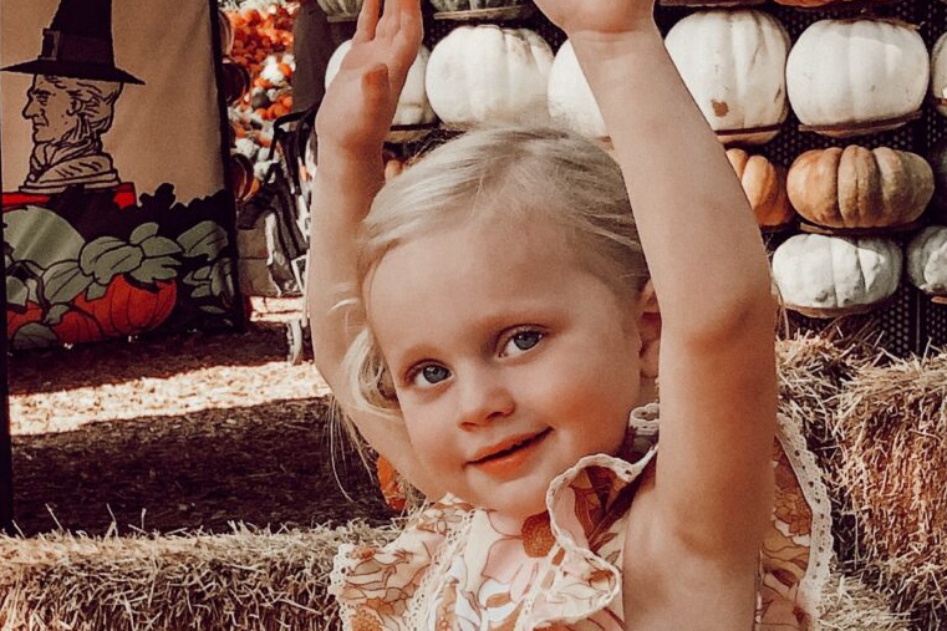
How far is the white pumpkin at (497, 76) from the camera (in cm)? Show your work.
Endpoints: (425, 75), (550, 75)
True span: about 32.1 cm
Span in the image = 550 - 425 = 125 px
Focal length: about 2320 px
Depth = focal length * true span / span in the image = 2320 * 32.1 / 125 = 595.8 cm
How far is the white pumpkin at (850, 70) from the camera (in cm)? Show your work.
Endpoints: (786, 76), (930, 76)
True span: about 35.7 cm
Span in the image = 930 - 786 = 144 px
Depth = focal length * true span / span in the image = 2320 * 35.7 / 144 = 575.2 cm
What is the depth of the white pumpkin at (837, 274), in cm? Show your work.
Endpoints: (772, 273), (902, 273)
True span: about 33.1 cm
Span in the image = 902 - 772 = 130 px
Depth = focal length * true span / span in the image = 2320 * 33.1 / 130 = 590.7 cm
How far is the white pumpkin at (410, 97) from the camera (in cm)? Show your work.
Endpoints: (325, 86), (427, 87)
True span: about 26.9 cm
Span in the image = sqrt((427 - 325)^2 + (87 - 86)^2) = 102 px
Depth = focal length * true span / span in the image = 2320 * 26.9 / 102 = 611.8 cm
